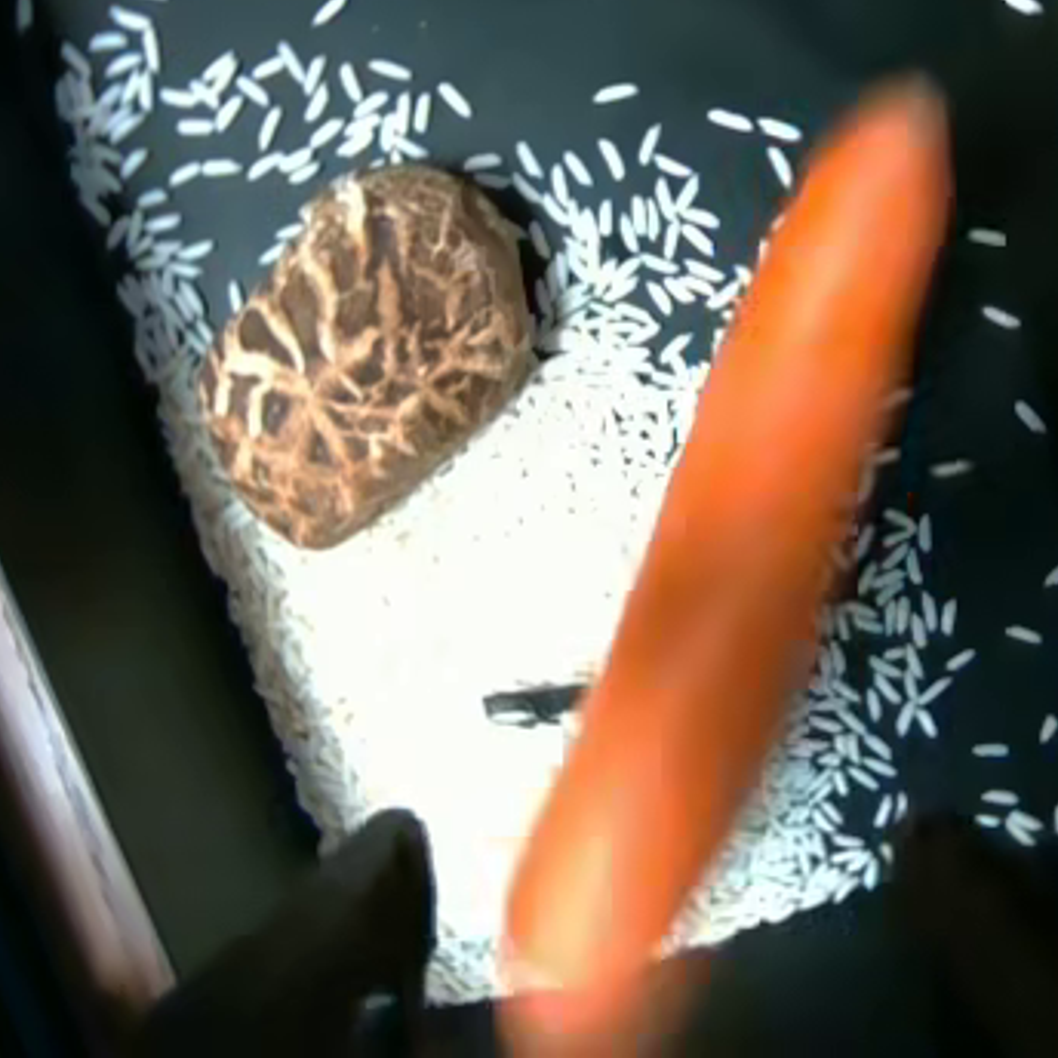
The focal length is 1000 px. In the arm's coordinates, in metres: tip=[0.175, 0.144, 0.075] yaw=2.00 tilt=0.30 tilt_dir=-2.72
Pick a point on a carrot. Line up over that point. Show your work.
Carrot: at (711, 641)
Where the gripper would land: (660, 673)
Error right in the picture ≈ 0.008 m
Error up in the picture ≈ 0.005 m
Picture right, in the arm's axes = (cos(yaw), sin(yaw)) = (cos(2.00), sin(2.00)) = (-0.416, 0.909)
Picture up, in the arm's axes = (-sin(yaw), cos(yaw)) = (-0.909, -0.416)
Move = error right × picture right + error up × picture up = 0.008 × (-0.416, 0.909) + 0.005 × (-0.909, -0.416) = (-0.008, 0.005) m
Goal = tip + move = (0.175, 0.144) + (-0.008, 0.005) = (0.167, 0.149) m
Length of the move = √((-0.008)² + 0.005²) = 0.009 m
Lined up to begin with (within 0.02 m)? 0.009 < 0.02, so yes
